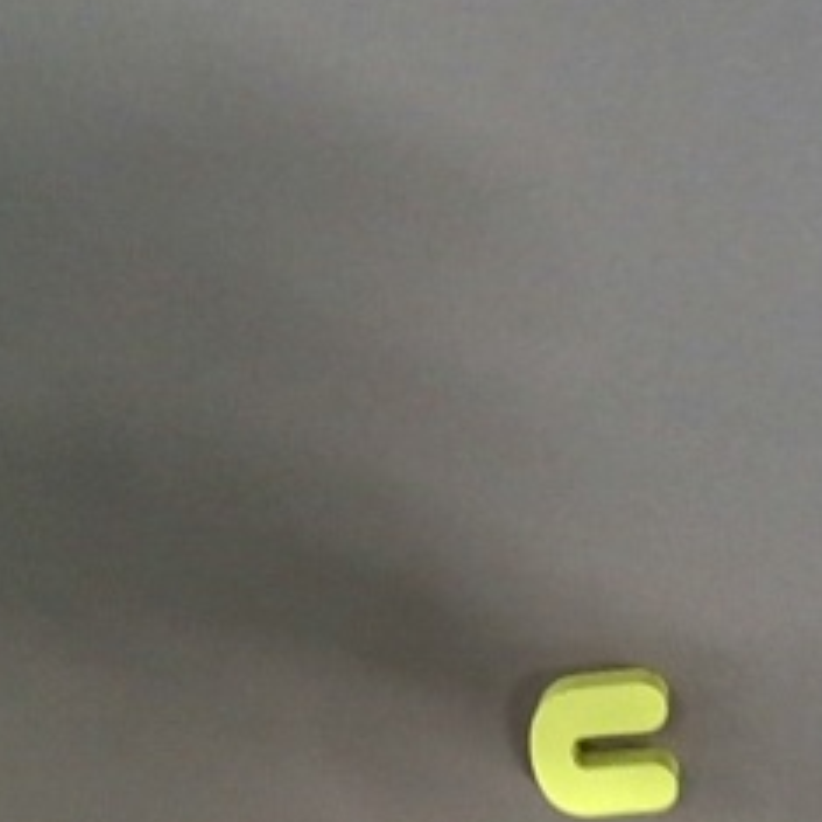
Jaw opening for the small yellow letter in centimetres?
2 cm
